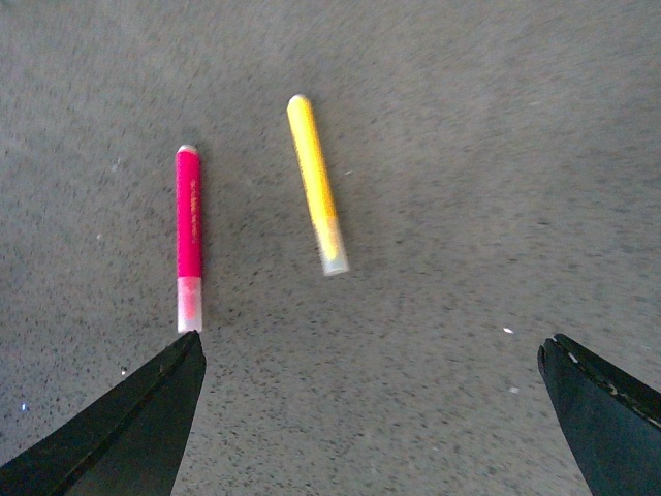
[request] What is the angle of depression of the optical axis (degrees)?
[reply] 70
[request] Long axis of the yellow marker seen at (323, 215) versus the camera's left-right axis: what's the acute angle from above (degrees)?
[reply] 78
